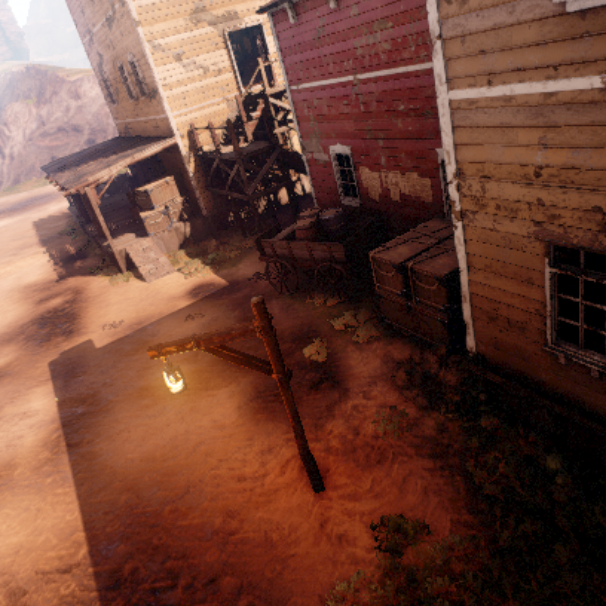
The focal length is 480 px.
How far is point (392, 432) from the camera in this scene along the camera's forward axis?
26.5 ft

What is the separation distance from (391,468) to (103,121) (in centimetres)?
5853

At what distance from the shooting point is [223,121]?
732 inches

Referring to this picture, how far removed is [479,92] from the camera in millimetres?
5289

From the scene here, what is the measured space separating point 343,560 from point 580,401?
144 inches

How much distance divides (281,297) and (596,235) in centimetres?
910

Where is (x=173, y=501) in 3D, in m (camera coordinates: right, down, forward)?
(-2.16, 3.26, 7.96)

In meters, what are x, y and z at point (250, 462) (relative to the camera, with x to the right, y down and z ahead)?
(-0.91, 2.73, 8.28)

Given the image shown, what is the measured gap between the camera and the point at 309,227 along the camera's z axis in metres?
12.1

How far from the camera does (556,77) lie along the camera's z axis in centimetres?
455

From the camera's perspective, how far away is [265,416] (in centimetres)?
920

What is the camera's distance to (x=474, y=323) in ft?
23.5

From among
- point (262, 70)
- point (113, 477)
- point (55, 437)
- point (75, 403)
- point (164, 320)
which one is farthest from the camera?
point (262, 70)

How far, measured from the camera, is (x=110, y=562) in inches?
285

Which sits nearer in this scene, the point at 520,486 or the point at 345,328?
the point at 520,486

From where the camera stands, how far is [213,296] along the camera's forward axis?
14.5 metres

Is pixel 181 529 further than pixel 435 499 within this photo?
Yes

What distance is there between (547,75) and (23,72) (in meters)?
74.2

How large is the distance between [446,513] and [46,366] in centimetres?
1133

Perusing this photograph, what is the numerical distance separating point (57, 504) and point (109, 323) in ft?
23.1

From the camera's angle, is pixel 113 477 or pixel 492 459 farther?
pixel 113 477

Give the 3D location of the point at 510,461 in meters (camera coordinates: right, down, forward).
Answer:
(2.91, 2.21, 6.90)

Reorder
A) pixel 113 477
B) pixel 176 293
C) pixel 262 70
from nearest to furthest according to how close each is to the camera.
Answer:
1. pixel 113 477
2. pixel 176 293
3. pixel 262 70
